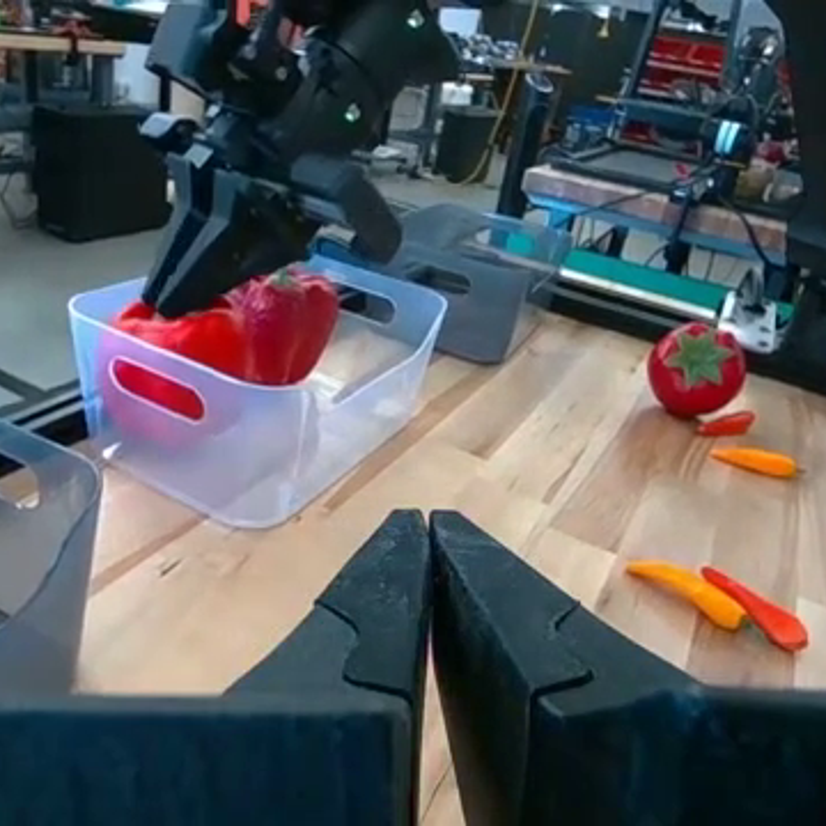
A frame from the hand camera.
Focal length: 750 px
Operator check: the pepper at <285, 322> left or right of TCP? left
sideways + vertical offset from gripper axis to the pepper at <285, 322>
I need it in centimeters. 5.8 centimeters to the left, 4.1 centimeters down
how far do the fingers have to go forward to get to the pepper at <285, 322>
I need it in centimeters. 33.7 centimeters
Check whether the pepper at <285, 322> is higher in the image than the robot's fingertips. yes
